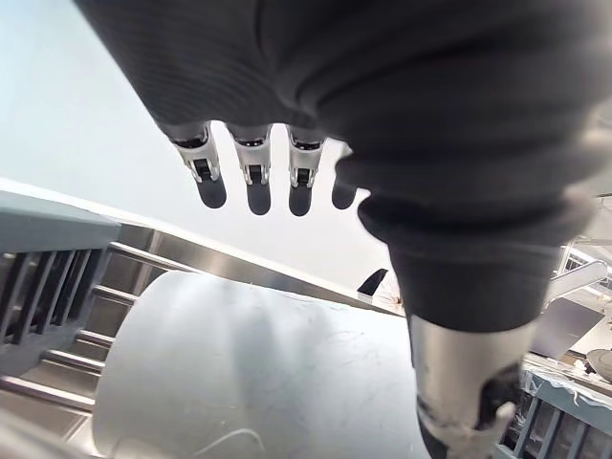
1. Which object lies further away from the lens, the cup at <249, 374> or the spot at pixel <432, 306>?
the cup at <249, 374>
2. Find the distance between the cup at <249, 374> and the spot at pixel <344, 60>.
10.6 centimeters
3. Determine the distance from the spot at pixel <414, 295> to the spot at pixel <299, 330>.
7.2 centimeters
